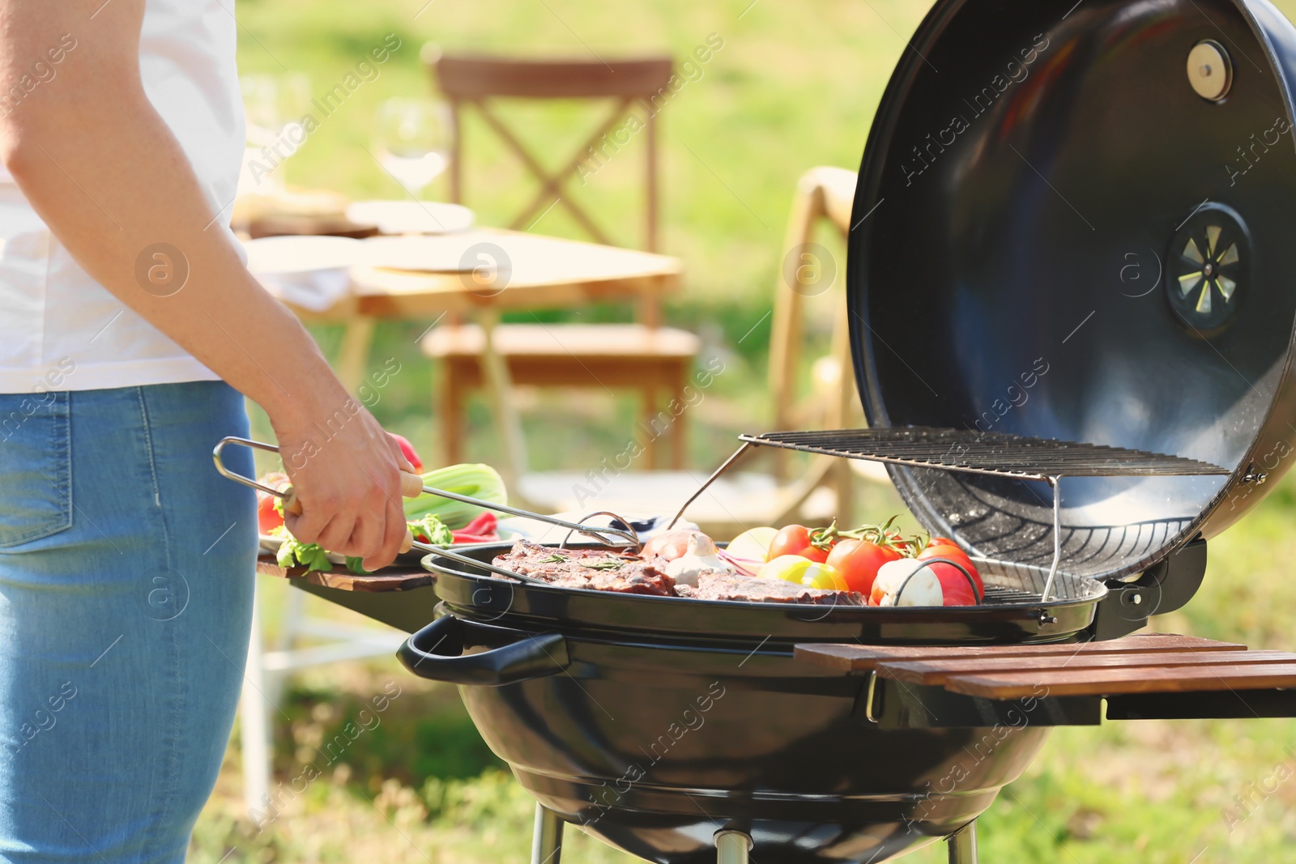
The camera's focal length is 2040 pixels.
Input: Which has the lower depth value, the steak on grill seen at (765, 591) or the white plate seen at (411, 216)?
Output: The steak on grill.
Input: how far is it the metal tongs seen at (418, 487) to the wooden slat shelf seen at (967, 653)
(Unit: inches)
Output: 19.2 in.
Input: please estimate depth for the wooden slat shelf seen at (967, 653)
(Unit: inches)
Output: 62.8 in.
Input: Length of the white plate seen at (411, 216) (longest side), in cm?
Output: 22.3 cm.
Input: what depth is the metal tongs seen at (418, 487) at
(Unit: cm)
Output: 174.5 cm.
